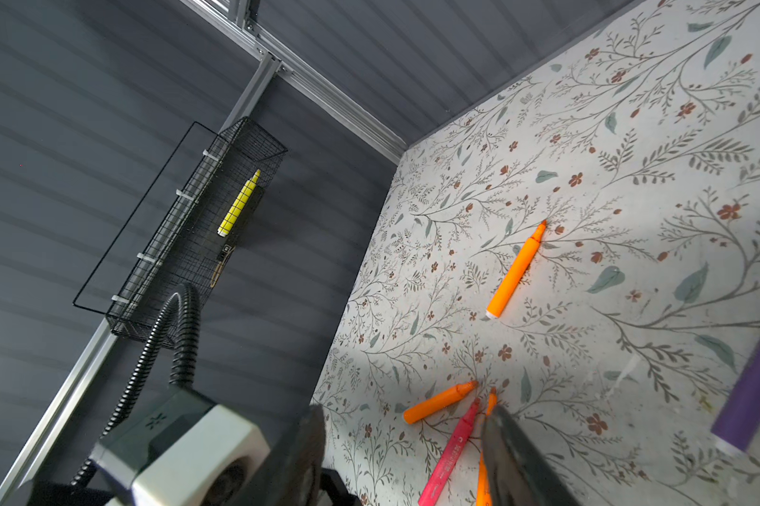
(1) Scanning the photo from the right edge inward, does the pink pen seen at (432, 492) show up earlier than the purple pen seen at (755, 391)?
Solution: No
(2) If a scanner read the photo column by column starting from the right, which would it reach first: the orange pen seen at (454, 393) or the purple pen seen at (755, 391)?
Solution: The purple pen
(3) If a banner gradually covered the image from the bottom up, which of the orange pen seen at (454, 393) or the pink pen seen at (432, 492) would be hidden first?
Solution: The pink pen
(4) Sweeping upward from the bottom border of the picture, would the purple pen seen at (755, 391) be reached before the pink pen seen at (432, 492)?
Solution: No
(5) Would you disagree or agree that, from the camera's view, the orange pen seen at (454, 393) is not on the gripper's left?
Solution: Agree
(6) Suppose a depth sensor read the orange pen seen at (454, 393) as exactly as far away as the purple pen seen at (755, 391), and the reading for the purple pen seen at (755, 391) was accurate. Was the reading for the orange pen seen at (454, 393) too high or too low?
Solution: Too low
